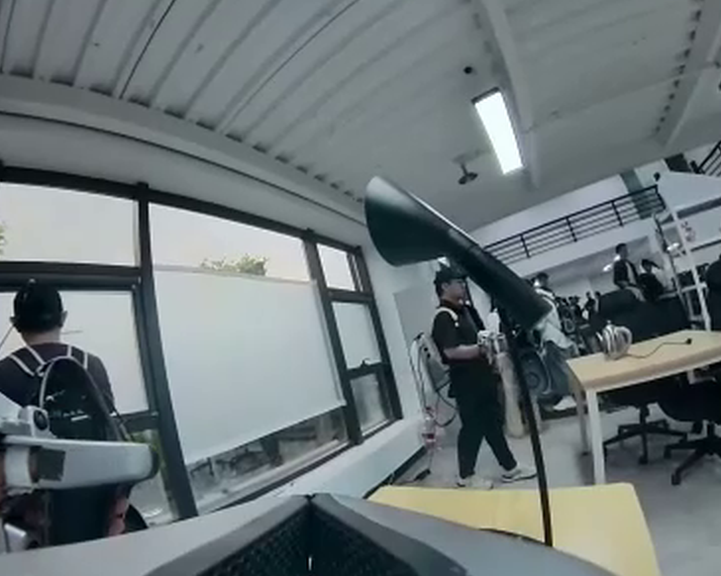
Q: Relative to the camera, is the spot at pixel (232, 244) farther off than the spot at pixel (117, 307)?
A: Yep.
Q: Can you tell if the spot at pixel (409, 107) is closer to the camera than the spot at pixel (50, 280)?
A: Nope.
Q: Checking: how far is the spot at pixel (147, 202) from my camera right now (feet)?
A: 5.6 ft.
Q: Looking from the camera, how much further away is the spot at pixel (280, 295) than the spot at pixel (157, 313) (feet)?
A: 3.4 ft.
Q: What's the straight distance from the spot at pixel (147, 202) over to the spot at pixel (280, 295) (feet)?
A: 4.2 ft.
